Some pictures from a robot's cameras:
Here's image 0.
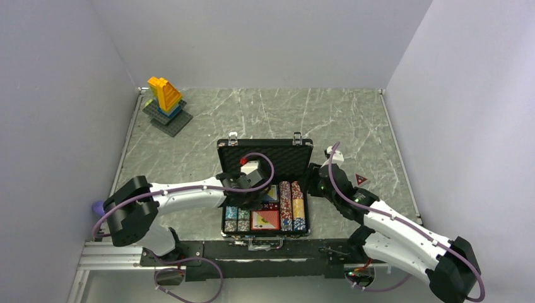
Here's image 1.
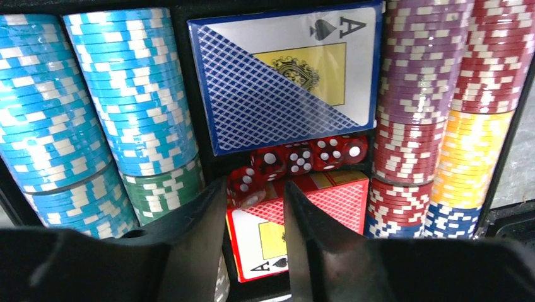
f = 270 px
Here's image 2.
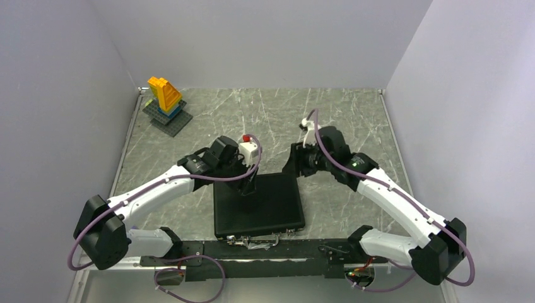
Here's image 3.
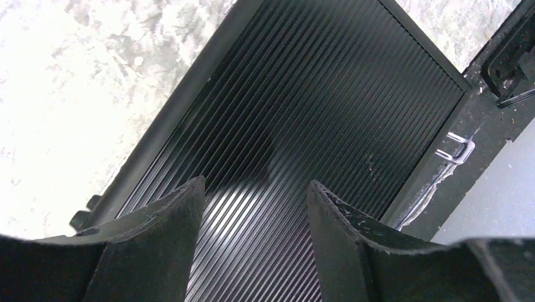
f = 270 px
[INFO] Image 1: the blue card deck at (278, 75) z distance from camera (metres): 0.131
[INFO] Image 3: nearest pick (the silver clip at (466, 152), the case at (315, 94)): case
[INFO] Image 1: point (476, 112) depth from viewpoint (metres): 0.153
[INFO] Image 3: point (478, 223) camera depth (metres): 0.356
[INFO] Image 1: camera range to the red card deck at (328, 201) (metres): 0.172
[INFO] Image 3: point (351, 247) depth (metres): 0.070
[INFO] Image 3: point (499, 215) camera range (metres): 0.364
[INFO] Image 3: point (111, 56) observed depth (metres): 0.214
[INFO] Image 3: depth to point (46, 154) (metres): 0.213
